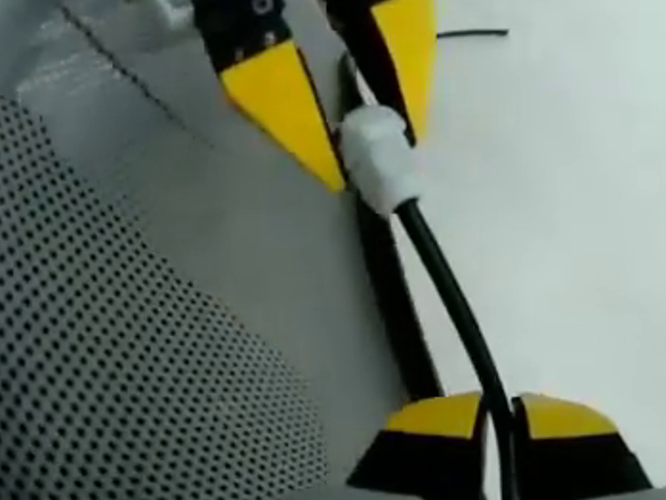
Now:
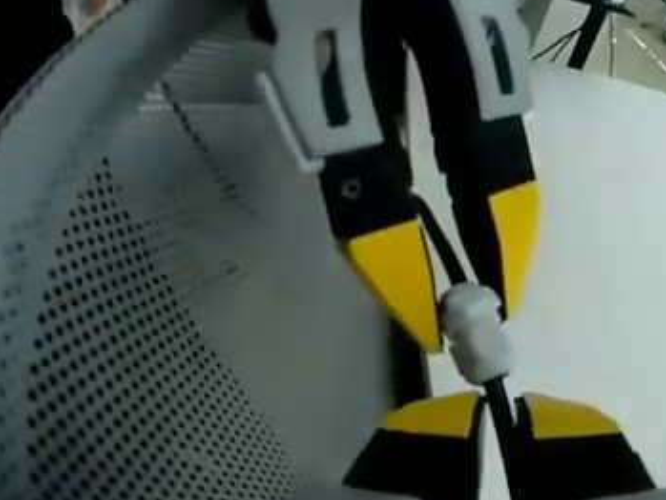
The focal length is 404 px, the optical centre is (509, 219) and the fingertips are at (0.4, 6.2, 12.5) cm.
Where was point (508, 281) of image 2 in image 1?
[408, 96]
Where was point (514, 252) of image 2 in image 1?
[409, 64]
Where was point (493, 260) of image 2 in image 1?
[388, 76]
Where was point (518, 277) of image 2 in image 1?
[419, 92]
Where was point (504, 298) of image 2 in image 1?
[408, 118]
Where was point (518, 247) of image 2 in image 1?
[413, 58]
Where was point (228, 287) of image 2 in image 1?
[176, 203]
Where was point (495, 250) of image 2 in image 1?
[387, 65]
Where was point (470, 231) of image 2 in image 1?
[360, 51]
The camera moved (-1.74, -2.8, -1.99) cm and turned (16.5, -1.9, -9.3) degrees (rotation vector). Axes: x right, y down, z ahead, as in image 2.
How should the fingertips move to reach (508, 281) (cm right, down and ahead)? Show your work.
In image 1: (408, 96)
Lens distortion: too large to triangulate
Depth by eye: about 13.3 cm
Right of the camera = (x - centre x) * depth / focal length = (508 - 509) * 13.3 / 404 = 0.0 cm
Down from the camera = (y - centre y) * depth / focal length = (281 - 219) * 13.3 / 404 = 2.0 cm
Offset = (right, down, depth) - fingertips = (0.0, 2.0, 13.3) - (0.4, 6.2, 12.5) = (-0.4, -4.2, 0.8) cm
Between the fingers? no
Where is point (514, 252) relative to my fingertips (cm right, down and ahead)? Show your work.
In image 1: (409, 64)
Lens distortion: too large to triangulate
Depth by eye: about 13.2 cm
Right of the camera = (x - centre x) * depth / focal length = (514 - 509) * 13.2 / 404 = 0.2 cm
Down from the camera = (y - centre y) * depth / focal length = (252 - 219) * 13.2 / 404 = 1.1 cm
Offset = (right, down, depth) - fingertips = (0.2, 1.1, 13.2) - (0.4, 6.2, 12.5) = (-0.2, -5.1, 0.7) cm
Between the fingers? no
